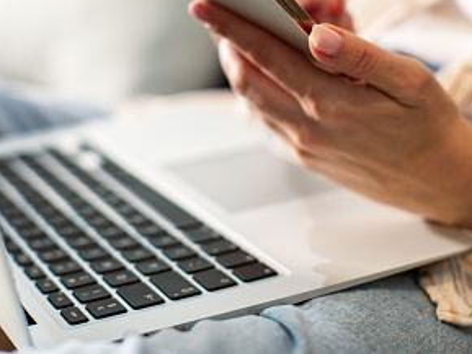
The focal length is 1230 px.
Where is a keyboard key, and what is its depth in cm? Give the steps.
Position in the image: (151, 196)
Opposite edges: (103, 162), (195, 225)
Span in the image = sqrt((195 - 103)^2 + (225 - 162)^2) = 112 px
True span: about 6.7 cm
Distance from the camera = focal length * true span / span in the image = 1230 * 6.7 / 112 = 73.6 cm
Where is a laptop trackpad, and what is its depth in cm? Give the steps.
Position in the image: (250, 180)
Opposite edges: (170, 168), (333, 186)
Span in the image = sqrt((333 - 170)^2 + (186 - 168)^2) = 164 px
True span: about 10.4 cm
Distance from the camera = focal length * true span / span in the image = 1230 * 10.4 / 164 = 78.0 cm
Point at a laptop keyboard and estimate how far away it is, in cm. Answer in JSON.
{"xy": [108, 237], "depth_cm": 69.8}
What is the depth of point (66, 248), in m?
0.688
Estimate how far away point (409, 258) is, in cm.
66.8
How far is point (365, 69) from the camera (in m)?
0.608
